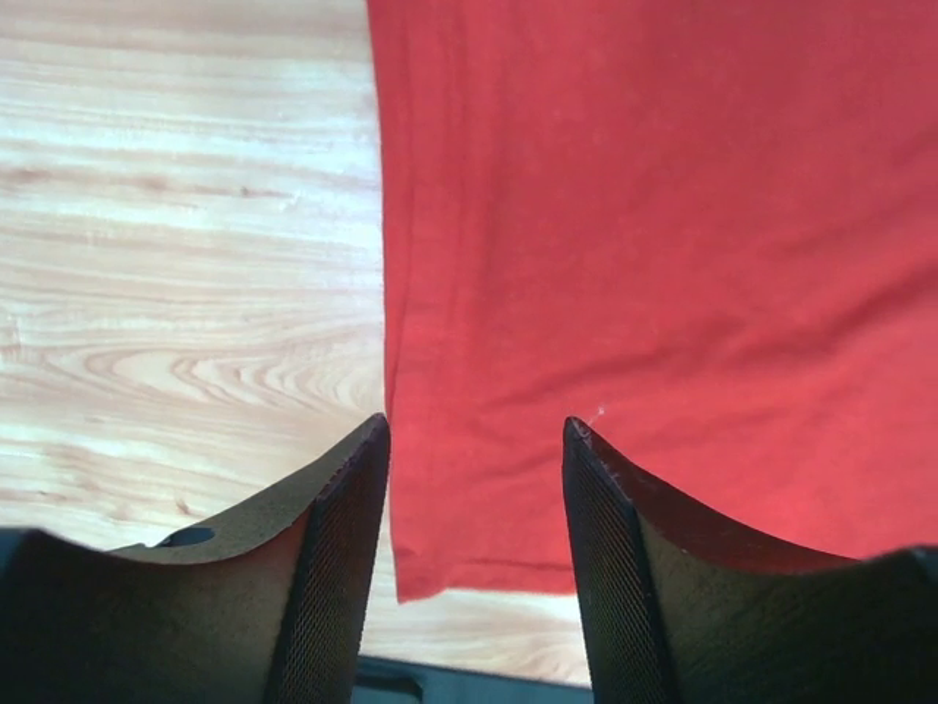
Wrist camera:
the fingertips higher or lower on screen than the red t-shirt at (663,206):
lower
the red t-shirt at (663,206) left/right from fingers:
69mm right
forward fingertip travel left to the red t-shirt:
99mm
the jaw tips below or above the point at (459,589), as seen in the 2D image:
above
